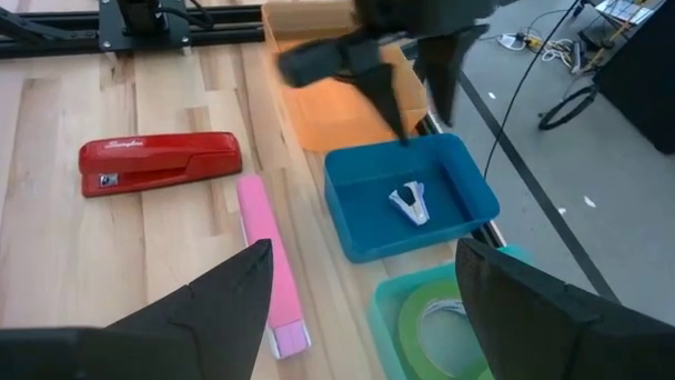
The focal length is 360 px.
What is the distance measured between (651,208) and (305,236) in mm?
1952

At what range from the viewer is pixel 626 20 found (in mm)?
2342

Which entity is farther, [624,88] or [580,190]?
[624,88]

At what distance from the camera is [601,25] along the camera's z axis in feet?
8.099

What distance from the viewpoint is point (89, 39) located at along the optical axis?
1.693 feet

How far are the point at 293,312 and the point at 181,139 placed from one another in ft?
0.773

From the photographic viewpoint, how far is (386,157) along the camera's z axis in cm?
45.9

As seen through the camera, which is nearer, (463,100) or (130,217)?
(130,217)

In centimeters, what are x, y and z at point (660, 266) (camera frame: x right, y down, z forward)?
(135.7, 32.0, 150.8)

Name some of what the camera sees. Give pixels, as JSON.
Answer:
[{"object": "blue bin", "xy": [349, 229]}]

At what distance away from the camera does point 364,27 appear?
248 mm

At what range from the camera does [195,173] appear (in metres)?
0.432

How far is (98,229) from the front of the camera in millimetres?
394

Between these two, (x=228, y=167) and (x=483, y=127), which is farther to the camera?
(x=483, y=127)

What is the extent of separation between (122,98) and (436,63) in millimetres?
437

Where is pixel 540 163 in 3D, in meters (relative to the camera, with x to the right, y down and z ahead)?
(0.973, -0.125, 1.727)

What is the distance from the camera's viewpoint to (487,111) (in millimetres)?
1878

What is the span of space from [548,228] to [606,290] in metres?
0.306
